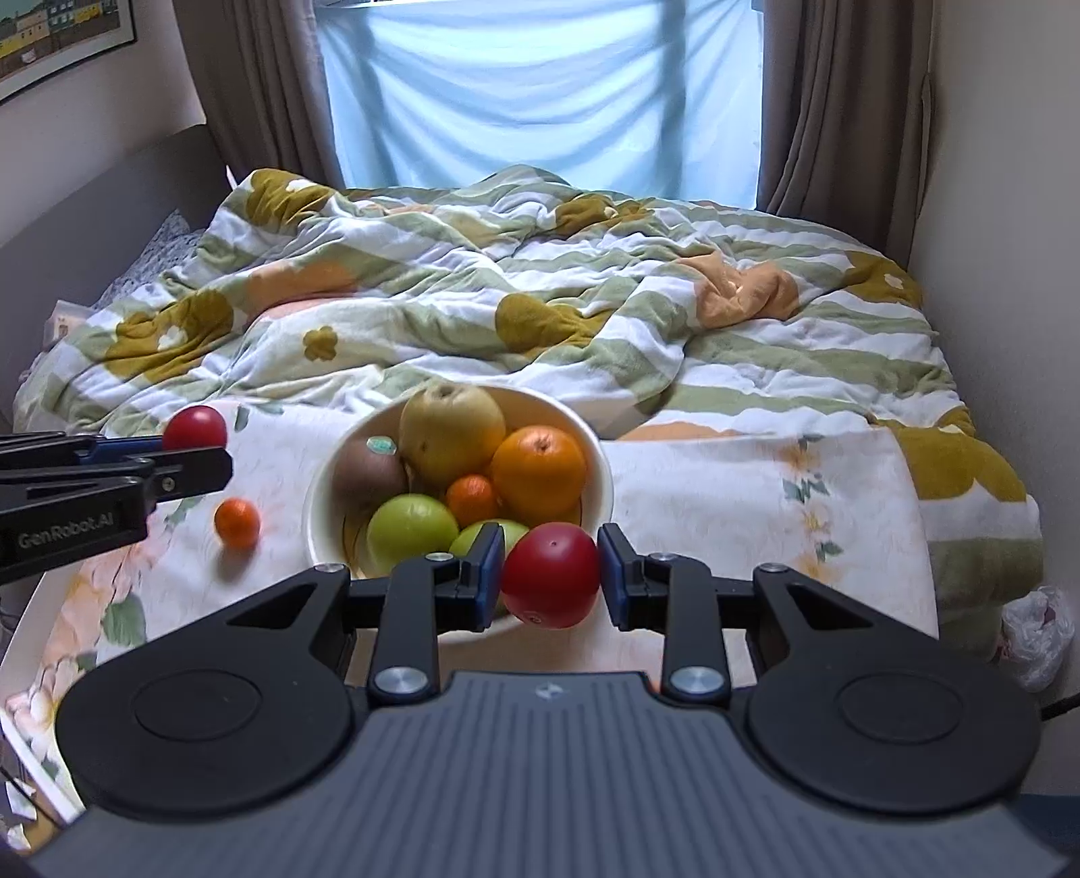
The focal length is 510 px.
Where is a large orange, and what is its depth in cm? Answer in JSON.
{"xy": [538, 467], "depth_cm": 29.4}
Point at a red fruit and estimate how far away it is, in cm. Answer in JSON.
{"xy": [553, 568], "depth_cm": 12.2}
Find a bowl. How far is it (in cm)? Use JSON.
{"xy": [328, 523], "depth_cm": 30.6}
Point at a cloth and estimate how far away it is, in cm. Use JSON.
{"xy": [253, 53], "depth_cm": 100.6}
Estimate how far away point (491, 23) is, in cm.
109.8
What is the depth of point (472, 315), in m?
0.76
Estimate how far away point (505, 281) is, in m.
0.81
